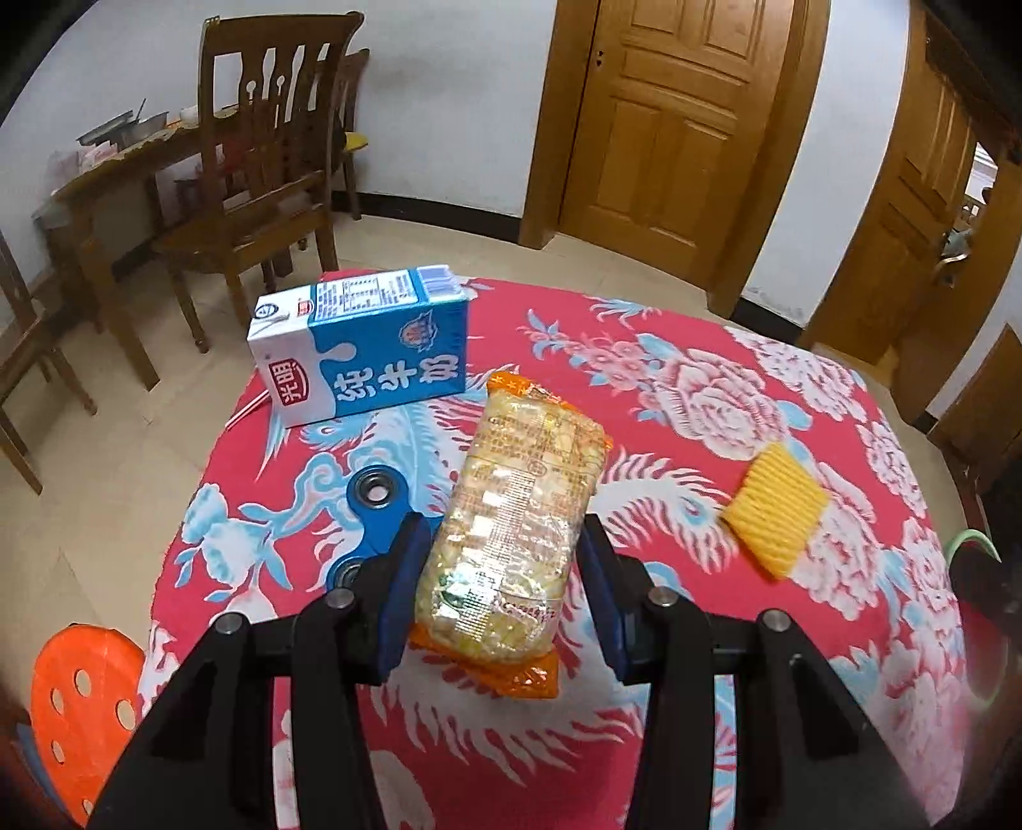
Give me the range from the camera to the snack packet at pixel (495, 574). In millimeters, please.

99 mm

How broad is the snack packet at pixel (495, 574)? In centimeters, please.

4 cm

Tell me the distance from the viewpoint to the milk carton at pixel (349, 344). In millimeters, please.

173 mm

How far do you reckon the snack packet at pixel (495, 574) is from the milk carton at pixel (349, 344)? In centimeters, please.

13 cm

